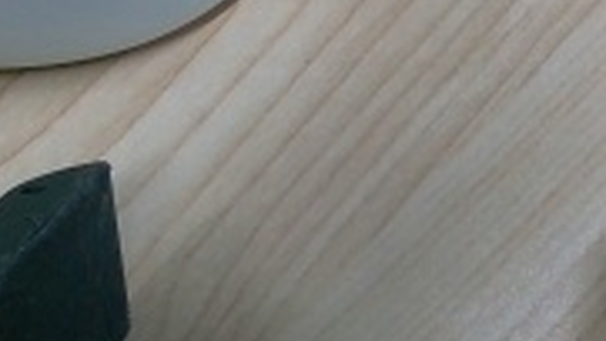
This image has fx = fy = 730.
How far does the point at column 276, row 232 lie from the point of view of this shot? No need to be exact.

0.11m

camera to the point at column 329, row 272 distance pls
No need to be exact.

0.10m

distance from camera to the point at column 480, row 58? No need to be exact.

0.12m

